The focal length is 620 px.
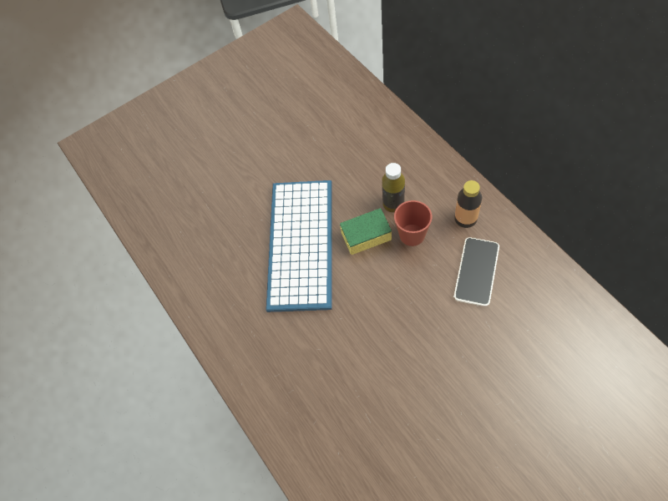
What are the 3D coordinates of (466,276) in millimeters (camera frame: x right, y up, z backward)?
(261, -52, -1229)

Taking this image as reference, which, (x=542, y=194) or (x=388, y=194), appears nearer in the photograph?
(x=388, y=194)

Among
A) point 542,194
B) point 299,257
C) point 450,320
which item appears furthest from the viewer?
point 542,194

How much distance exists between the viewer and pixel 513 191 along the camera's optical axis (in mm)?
1849

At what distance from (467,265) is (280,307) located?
14.91 inches

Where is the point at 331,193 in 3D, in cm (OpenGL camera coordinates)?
(-0.5, 12.4, -135.6)

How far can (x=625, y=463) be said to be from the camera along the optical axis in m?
1.052

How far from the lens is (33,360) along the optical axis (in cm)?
225.4

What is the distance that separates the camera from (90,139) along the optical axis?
1493 millimetres

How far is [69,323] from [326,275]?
1.450m

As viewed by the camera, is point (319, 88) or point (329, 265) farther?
point (319, 88)

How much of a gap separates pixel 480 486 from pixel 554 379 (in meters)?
0.236

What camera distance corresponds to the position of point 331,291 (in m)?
1.246

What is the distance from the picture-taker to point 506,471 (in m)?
1.063

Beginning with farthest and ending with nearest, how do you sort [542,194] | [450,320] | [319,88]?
[542,194], [319,88], [450,320]

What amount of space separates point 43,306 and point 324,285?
5.104 feet

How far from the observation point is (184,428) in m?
2.088

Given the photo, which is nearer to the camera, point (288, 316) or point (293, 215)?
point (288, 316)

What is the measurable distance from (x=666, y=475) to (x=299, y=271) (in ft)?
2.432

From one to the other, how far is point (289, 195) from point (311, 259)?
0.164 m

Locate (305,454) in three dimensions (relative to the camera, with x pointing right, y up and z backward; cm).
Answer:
(-5.1, -36.2, -110.6)

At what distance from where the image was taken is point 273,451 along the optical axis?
3.655 feet

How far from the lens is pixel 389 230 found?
1.257 m
